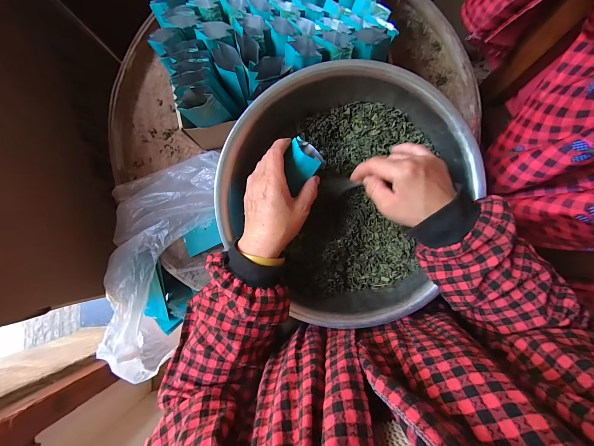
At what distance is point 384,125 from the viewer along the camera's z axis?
36.6cm

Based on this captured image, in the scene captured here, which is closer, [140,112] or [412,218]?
[412,218]

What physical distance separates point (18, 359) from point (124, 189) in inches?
25.40

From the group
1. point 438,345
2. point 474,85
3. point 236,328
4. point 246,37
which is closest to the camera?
point 438,345

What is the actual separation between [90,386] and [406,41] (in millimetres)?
1001

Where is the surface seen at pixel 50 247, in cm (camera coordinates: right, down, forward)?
(-38.6, 3.8, 40.4)

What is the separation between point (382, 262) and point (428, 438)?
234mm

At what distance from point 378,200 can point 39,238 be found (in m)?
0.495

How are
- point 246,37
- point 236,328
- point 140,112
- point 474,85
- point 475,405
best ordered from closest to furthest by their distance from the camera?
1. point 475,405
2. point 236,328
3. point 246,37
4. point 474,85
5. point 140,112

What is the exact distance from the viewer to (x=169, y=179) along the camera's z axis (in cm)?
43.0

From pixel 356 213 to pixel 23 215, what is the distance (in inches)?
18.99

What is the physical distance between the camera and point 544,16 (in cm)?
38.6

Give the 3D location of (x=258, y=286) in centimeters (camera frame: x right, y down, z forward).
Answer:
(-4.5, 7.3, 29.8)

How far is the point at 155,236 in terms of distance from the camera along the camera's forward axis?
36.8 centimetres

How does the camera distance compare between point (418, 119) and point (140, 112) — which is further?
point (140, 112)

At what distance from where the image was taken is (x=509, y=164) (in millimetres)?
353

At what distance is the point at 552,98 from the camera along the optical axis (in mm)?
310

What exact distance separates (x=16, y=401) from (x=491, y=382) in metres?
0.814

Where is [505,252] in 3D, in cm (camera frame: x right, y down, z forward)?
(21.1, 2.9, 26.0)

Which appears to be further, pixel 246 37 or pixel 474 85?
pixel 474 85

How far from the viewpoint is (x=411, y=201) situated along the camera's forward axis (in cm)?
28.0

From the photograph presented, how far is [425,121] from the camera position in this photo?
348 mm

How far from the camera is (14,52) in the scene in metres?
0.450
